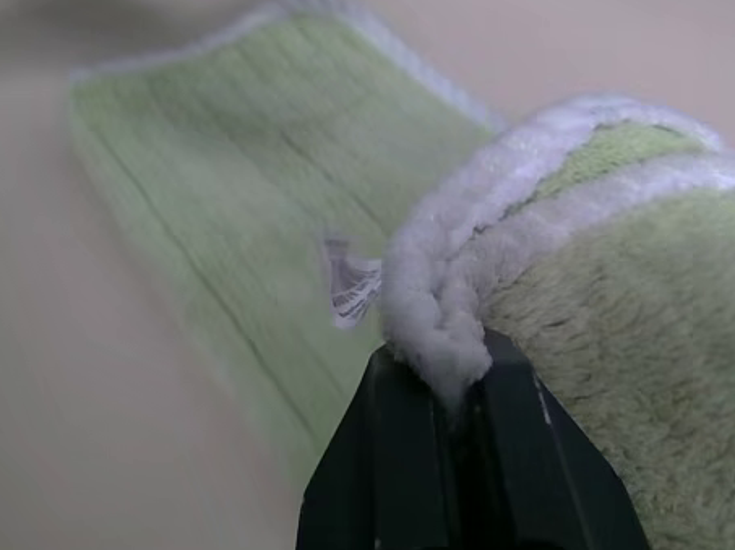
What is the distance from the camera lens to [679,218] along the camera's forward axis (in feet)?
0.343

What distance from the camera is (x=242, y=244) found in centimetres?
18.6

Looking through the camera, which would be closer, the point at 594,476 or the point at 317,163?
the point at 594,476

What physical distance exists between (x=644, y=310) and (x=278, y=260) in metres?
0.107

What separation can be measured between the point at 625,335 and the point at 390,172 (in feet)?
0.390

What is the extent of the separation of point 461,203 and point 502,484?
4.5 cm

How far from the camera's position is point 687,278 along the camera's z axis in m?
0.099

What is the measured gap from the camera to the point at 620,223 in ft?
0.339

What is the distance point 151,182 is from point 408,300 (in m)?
0.155

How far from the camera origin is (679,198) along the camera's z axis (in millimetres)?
106

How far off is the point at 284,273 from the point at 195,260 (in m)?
0.028

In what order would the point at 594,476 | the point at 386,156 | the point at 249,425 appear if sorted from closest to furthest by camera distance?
the point at 594,476, the point at 249,425, the point at 386,156

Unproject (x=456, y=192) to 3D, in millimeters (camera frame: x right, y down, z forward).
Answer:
(13, -12, 96)

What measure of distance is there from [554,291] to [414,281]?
26mm

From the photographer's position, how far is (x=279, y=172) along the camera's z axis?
207 mm

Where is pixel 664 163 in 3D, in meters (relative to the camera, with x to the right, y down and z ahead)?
(0.050, -0.019, 0.108)

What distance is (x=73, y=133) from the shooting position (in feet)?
0.773

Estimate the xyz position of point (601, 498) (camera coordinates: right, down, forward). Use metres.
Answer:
(0.023, 0.022, 0.061)

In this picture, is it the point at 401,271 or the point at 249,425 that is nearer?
the point at 401,271

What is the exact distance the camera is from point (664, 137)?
111mm

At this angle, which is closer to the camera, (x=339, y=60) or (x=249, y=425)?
(x=249, y=425)

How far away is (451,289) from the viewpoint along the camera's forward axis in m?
0.083

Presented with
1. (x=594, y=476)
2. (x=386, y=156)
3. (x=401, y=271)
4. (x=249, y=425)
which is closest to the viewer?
(x=594, y=476)
